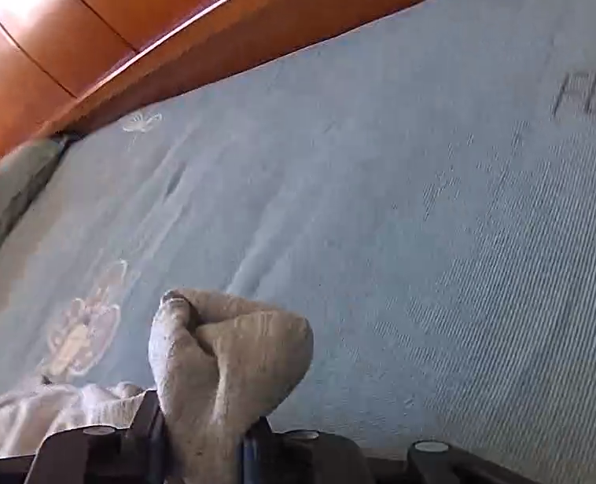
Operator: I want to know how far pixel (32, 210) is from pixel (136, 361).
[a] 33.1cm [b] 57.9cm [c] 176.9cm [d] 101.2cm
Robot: [b]
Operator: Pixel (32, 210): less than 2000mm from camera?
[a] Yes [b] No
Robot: [a]
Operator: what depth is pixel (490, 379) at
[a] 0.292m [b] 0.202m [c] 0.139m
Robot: [c]
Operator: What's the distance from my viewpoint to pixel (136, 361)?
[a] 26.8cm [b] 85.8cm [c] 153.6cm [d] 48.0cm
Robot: [a]
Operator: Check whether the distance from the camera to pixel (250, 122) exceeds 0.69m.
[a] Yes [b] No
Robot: [b]
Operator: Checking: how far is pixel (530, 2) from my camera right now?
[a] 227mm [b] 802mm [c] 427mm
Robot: [a]
